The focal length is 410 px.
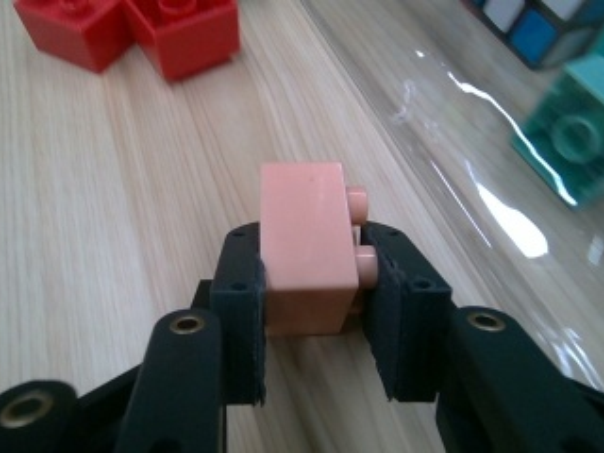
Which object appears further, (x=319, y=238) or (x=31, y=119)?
(x=31, y=119)

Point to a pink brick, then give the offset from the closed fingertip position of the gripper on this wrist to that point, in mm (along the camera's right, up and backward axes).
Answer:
(306, 244), offset (-2, 5, 37)

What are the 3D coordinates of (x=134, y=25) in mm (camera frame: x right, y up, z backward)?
(-59, 71, -142)

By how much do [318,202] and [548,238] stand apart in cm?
8.5

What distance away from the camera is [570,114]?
12.3 centimetres

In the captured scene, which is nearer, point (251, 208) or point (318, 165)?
point (318, 165)

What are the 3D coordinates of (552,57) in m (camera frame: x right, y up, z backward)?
(0.094, 0.064, -0.160)

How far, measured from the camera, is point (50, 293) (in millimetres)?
107

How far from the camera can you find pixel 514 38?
0.547ft

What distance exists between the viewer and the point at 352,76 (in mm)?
157

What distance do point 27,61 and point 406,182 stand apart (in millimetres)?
149

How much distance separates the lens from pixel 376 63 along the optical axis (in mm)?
161

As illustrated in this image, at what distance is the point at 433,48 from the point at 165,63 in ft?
0.344

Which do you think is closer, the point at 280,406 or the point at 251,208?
the point at 280,406

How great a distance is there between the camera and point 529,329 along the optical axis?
112mm

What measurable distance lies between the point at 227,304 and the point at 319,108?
99 millimetres

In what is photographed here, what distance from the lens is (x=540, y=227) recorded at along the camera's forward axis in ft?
0.421

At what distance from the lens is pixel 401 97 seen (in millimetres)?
152
